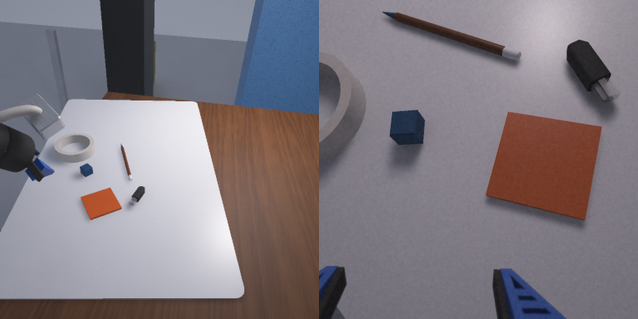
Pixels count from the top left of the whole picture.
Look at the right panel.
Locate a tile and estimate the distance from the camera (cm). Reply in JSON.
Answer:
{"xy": [546, 164], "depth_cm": 21.1}

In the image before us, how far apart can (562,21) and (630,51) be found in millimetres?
57

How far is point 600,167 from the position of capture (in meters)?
0.210

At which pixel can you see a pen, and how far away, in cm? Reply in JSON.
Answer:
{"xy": [456, 36], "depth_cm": 25.6}

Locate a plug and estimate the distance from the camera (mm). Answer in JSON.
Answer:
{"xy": [591, 71], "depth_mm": 218}

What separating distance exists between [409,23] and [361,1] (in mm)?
73

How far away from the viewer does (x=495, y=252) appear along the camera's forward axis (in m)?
0.203

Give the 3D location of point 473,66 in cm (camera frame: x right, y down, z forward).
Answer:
(-0.4, -7.8, 25.2)

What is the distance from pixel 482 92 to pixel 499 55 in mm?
36

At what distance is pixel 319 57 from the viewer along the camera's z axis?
0.252m

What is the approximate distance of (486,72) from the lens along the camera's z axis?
0.815 ft

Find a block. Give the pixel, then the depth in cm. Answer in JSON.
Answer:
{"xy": [407, 127], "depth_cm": 22.0}

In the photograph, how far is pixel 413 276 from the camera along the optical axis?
0.205 metres

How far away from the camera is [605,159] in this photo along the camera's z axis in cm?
21.2

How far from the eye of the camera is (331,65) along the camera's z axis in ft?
0.808

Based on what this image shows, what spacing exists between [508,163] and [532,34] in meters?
0.114

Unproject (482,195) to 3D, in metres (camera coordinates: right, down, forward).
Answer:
(0.003, 0.026, 0.216)

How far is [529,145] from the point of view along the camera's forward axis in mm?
218
